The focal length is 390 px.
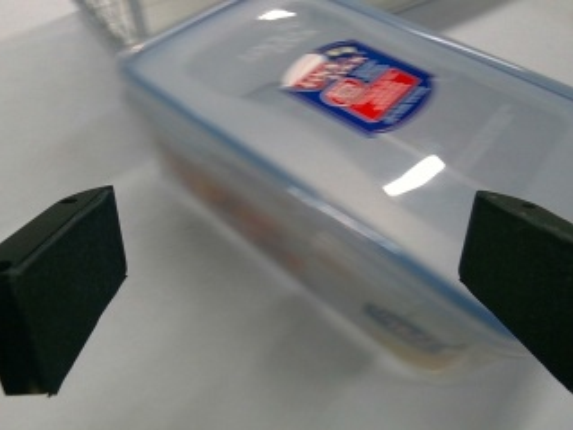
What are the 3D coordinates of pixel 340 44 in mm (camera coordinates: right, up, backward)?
(25, 81, -187)

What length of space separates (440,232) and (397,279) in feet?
0.073

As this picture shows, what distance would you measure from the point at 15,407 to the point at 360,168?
157 mm

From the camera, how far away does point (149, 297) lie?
0.563ft

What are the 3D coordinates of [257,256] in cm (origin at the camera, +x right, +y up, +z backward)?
(-1.4, -2.0, -18.7)

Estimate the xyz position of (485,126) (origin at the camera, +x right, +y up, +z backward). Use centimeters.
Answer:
(7.9, 3.5, -15.9)

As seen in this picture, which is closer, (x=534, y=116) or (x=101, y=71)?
(x=534, y=116)

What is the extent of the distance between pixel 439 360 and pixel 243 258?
0.307ft

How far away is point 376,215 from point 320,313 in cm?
6.2

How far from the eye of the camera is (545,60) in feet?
1.003

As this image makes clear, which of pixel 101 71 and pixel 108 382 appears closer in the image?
pixel 108 382

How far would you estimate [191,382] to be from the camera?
0.152 metres

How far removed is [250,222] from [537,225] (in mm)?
120

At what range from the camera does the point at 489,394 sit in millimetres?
157

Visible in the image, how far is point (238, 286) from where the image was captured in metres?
0.178

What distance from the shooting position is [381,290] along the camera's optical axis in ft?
0.419

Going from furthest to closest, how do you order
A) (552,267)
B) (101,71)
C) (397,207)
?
(101,71), (397,207), (552,267)

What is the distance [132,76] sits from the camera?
0.169 meters

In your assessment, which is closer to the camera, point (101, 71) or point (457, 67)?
point (457, 67)

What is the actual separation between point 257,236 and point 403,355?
8.1cm

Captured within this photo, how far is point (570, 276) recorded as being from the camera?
7.2 centimetres

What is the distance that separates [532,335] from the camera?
80 mm

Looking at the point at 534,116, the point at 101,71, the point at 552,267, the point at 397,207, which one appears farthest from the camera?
the point at 101,71
